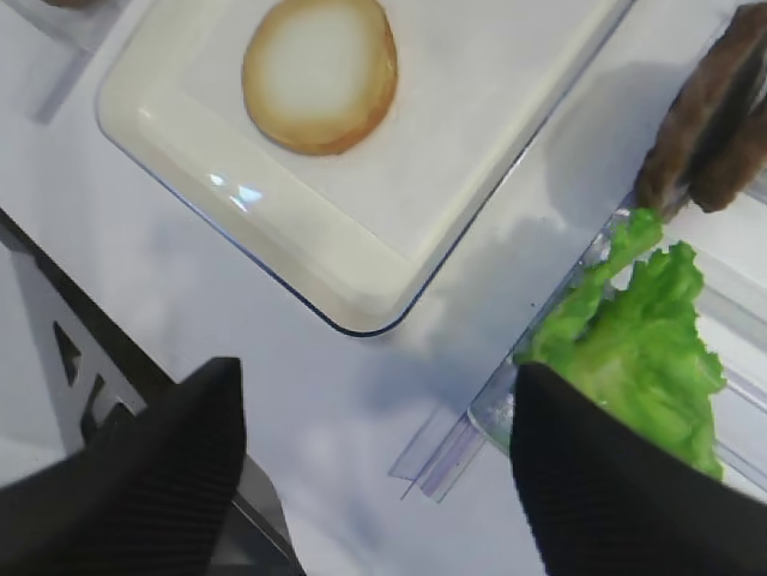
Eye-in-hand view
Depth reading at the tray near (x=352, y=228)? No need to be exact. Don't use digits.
Thirty-three centimetres.
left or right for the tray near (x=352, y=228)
Left.
